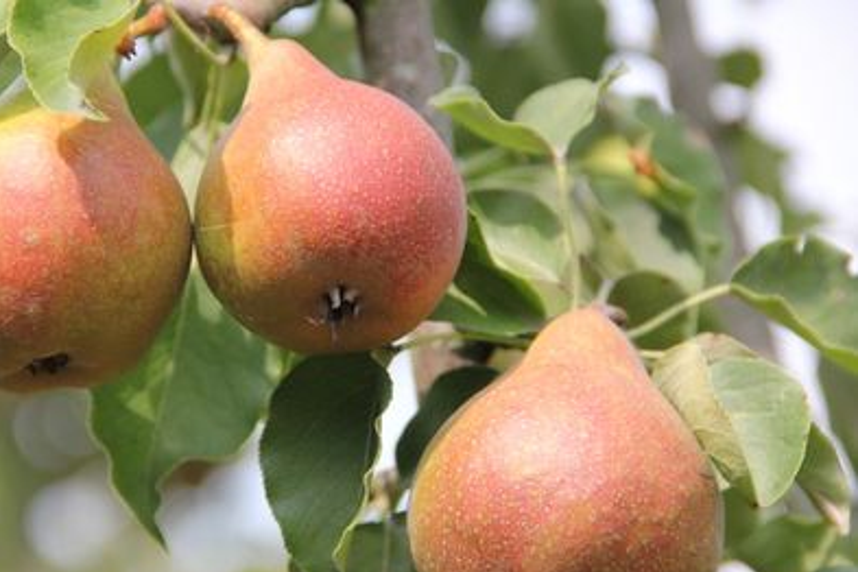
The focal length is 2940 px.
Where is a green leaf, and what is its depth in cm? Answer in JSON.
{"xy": [182, 400], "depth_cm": 74.8}
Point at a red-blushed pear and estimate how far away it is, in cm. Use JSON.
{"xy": [570, 505], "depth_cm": 61.6}
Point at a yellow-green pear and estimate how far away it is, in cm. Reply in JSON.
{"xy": [44, 243], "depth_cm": 62.8}
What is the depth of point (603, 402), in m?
0.64
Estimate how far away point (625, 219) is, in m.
0.86
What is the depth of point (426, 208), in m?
0.64
